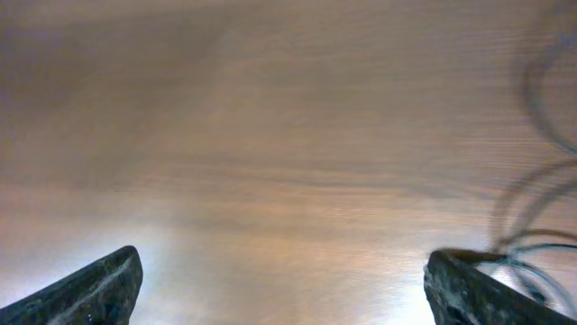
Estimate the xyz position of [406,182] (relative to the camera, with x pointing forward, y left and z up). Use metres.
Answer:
(0.363, -0.149, -0.027)

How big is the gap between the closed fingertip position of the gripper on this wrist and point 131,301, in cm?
4.8

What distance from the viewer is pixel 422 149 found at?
0.361 metres

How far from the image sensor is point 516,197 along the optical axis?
33.6cm

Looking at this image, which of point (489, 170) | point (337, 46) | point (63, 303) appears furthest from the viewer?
point (337, 46)

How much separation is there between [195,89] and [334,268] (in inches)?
12.57

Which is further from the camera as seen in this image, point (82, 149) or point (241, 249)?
point (82, 149)

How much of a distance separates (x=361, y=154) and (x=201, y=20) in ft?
1.016

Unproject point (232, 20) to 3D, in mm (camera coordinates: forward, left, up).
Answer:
(427, 79, 206)

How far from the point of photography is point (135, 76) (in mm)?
458

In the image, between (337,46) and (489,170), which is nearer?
(489,170)

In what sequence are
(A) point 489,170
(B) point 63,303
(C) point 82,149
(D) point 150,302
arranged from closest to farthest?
(B) point 63,303, (A) point 489,170, (D) point 150,302, (C) point 82,149

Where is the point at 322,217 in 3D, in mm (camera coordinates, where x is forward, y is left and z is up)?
(383, -47, -73)

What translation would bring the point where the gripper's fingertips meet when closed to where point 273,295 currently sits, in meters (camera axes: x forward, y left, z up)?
(0.296, 0.017, -0.145)

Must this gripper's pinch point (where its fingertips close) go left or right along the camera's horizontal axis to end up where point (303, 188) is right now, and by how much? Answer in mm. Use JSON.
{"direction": "right", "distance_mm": 23}

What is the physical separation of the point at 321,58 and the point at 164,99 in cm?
24.2

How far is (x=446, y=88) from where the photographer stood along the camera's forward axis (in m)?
0.359

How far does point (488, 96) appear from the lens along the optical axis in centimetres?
34.9

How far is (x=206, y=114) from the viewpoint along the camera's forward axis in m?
0.427

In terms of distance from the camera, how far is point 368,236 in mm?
369

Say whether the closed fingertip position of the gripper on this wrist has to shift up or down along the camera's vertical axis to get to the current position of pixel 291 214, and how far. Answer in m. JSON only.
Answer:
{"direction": "down", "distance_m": 0.036}

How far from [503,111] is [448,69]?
0.081 m

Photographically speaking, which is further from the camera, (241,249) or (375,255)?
(241,249)

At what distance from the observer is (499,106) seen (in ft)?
1.133

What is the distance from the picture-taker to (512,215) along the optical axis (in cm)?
33.6

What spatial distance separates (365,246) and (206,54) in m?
0.350

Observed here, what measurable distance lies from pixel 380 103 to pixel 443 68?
87 millimetres
